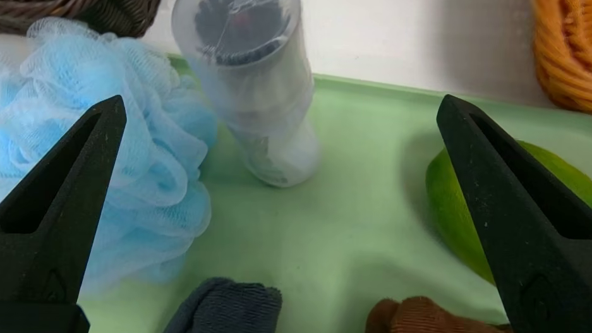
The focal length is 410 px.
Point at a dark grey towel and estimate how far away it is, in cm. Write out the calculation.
Pixel: (229, 312)
Edges: (177, 309), (278, 313)
Span in the image = √((278 - 177)² + (313 - 309)²) = 101 px
Actual span ≈ 4.9 cm
Distance = focal length · actual span / span in the image = 410 · 4.9 / 101 = 19.9 cm
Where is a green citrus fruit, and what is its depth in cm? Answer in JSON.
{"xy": [447, 203], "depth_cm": 19.0}
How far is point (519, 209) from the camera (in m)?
0.09
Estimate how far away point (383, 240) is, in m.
0.24
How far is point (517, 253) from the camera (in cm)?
8.6
